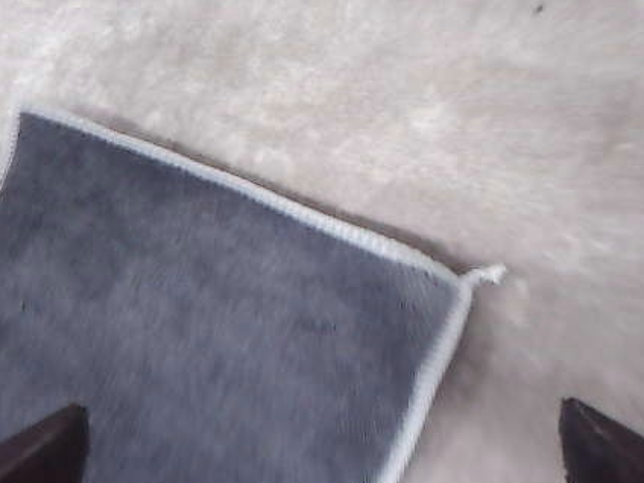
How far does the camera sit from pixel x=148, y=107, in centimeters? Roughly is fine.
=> Roughly 34 cm from the viewpoint.
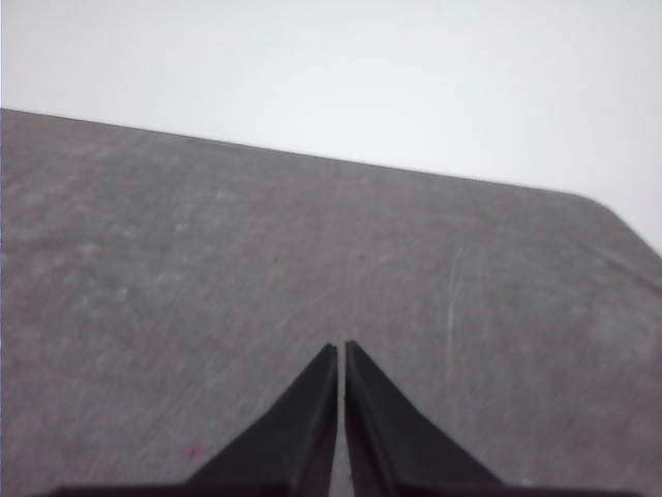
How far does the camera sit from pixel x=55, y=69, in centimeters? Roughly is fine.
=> Roughly 68 cm from the viewpoint.
